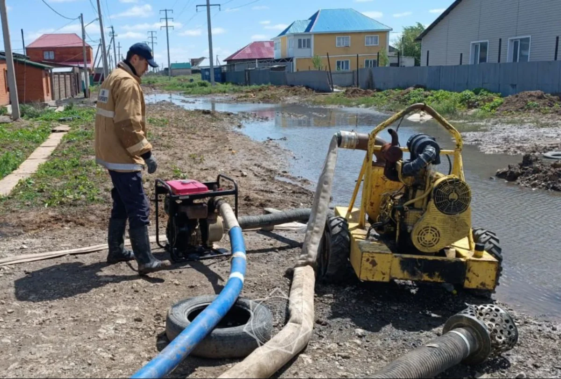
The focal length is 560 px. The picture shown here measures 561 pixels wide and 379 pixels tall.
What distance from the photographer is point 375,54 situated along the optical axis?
67812 millimetres

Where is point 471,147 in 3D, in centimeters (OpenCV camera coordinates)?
(531, -117, 1564)

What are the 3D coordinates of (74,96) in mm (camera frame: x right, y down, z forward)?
(-17882, -8101, 48875)

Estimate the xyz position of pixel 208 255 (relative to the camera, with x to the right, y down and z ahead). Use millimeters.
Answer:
(-763, 701, 5996)

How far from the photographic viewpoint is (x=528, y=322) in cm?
492

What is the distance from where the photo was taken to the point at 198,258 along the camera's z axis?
585 centimetres

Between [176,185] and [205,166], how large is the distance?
6221mm

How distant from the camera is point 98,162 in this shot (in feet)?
18.2

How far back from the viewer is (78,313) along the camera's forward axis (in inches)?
183

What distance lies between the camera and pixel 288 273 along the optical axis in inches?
223

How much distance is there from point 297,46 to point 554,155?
58.3 metres

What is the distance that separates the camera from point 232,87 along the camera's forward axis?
58750 millimetres

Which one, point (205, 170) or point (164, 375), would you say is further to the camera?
point (205, 170)

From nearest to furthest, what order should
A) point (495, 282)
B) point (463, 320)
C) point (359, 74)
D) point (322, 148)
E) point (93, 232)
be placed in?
1. point (463, 320)
2. point (495, 282)
3. point (93, 232)
4. point (322, 148)
5. point (359, 74)

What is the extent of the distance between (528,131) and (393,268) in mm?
14572

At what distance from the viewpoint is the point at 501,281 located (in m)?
6.01

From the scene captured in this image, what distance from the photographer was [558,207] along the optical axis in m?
9.05

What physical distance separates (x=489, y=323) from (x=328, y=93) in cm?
4077

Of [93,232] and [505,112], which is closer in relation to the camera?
[93,232]

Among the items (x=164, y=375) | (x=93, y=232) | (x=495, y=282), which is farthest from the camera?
(x=93, y=232)

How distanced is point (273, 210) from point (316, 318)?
10.7 feet

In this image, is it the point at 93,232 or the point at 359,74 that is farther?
the point at 359,74

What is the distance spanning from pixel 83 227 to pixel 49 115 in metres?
18.1
